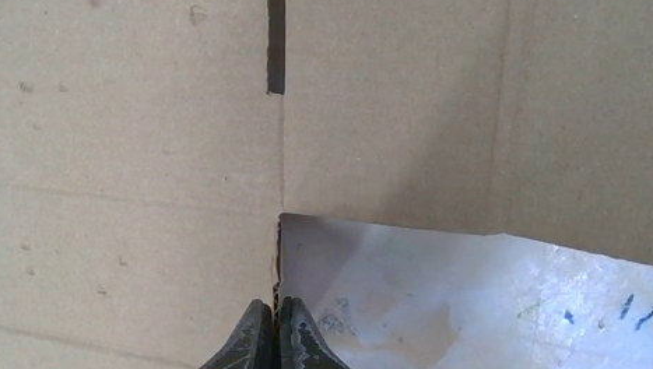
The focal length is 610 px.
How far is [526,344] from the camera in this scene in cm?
16.2

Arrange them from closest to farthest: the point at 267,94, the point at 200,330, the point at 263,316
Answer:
1. the point at 263,316
2. the point at 267,94
3. the point at 200,330

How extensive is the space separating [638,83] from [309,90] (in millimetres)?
71

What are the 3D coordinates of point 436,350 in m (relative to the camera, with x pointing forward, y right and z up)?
(0.167, 0.031, -0.046)

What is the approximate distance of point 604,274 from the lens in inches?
6.11

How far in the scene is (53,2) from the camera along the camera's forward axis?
16.1cm

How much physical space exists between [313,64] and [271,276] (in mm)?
56

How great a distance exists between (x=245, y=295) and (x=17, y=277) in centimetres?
7.9

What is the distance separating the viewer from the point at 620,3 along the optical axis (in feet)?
0.414

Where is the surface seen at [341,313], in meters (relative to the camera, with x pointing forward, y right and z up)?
(0.172, 0.004, -0.037)

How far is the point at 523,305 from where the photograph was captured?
161mm

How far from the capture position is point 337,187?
15.1cm

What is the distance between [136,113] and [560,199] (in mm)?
108

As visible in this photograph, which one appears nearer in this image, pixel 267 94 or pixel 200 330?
pixel 267 94

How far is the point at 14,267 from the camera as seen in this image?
7.27 inches

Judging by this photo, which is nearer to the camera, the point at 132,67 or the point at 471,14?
the point at 471,14

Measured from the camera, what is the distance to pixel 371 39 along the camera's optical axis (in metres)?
0.141

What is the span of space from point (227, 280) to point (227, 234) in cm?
1.3

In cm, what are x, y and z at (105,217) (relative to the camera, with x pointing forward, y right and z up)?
(17.2, -6.4, -1.0)

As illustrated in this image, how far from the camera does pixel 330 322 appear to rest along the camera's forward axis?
0.568 ft

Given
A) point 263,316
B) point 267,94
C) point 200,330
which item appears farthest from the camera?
point 200,330

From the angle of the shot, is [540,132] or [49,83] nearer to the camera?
[540,132]

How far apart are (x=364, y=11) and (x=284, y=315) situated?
0.070 metres
